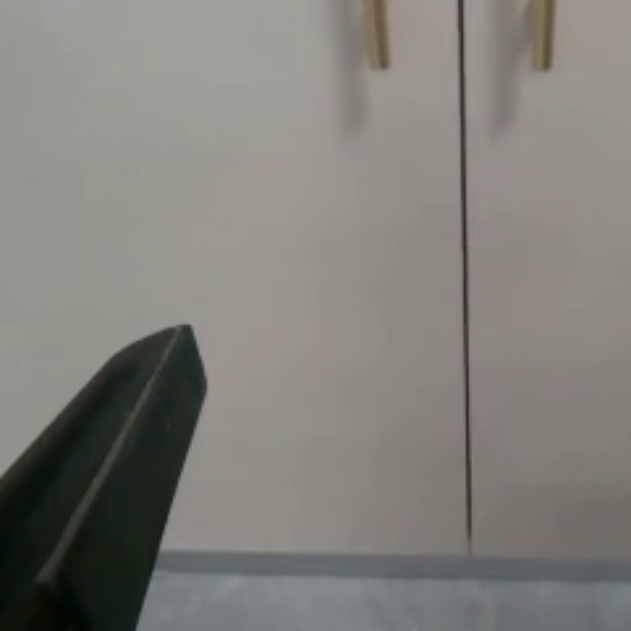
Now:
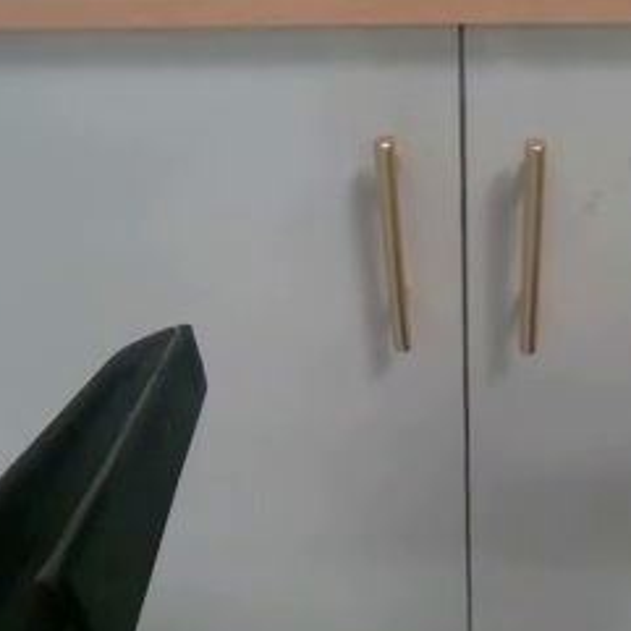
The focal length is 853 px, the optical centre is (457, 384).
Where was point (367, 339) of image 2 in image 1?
[338, 73]
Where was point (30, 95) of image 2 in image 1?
out of view
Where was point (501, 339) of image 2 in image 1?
[507, 69]
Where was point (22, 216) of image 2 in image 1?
out of view
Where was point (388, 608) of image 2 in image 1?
[372, 484]
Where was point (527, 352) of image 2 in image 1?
[541, 69]
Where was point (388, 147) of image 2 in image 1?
out of view
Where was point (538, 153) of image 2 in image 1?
out of view
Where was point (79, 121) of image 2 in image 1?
out of view
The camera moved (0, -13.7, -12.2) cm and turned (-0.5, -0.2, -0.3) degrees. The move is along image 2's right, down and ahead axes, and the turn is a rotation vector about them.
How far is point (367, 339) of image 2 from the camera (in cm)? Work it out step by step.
Same point in image 1: (338, 73)
Lens distortion: small
With the camera's turn undone = (338, 73) rotated by (0.5, 0.2, 0.3) degrees = (342, 64)
Disparity in y = 64 - 339 = -275 px
Pixels from centre = 64 - 384 = -320 px
Depth = (focal length · move down - pixels from centre · move ahead) / disparity = (853 · (-13.7) - (-320) · (-12.2)) / (-275) = (-11686.1 - 3904) / (-275) = -15590.1 / (-275) = 56.7 cm
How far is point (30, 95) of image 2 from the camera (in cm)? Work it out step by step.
Same point in image 1: out of view, so can't triangulate
Depth by eye ≈ 44.6 cm
